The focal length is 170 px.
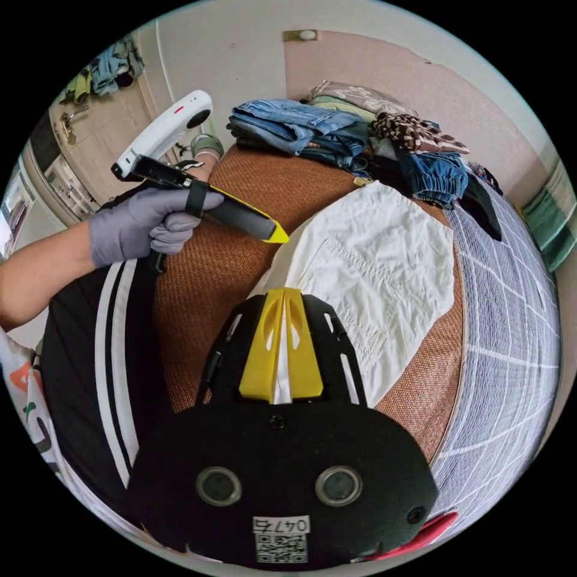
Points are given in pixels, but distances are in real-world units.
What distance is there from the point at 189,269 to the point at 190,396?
19.7cm

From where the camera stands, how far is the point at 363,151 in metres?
0.301

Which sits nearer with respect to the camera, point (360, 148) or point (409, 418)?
point (409, 418)

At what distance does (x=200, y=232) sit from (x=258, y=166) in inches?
8.77

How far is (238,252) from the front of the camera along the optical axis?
0.260 metres

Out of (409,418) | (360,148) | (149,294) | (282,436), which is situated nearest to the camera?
(282,436)

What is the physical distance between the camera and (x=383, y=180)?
32.7cm

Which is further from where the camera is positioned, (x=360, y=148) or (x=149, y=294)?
(x=360, y=148)

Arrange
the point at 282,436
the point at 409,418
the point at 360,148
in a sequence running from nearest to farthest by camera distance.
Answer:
the point at 282,436
the point at 409,418
the point at 360,148

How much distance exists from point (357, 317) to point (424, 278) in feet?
0.466

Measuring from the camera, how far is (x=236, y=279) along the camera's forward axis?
24.3cm

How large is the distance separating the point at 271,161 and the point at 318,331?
43.9 cm

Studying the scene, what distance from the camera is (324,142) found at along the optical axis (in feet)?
0.987

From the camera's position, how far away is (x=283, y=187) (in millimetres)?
307

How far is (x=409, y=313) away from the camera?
8.00 inches

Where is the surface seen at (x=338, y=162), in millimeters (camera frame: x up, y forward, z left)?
(298, 312, -111)

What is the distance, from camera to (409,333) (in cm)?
19.3

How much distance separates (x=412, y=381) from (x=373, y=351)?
0.279 ft

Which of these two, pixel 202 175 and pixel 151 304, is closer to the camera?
pixel 151 304

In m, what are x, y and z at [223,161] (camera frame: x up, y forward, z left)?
(0.374, 0.377, 0.194)

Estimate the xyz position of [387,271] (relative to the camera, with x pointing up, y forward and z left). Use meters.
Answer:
(0.031, 0.226, -0.144)

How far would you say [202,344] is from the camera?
210mm

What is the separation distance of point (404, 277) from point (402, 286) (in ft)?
0.057
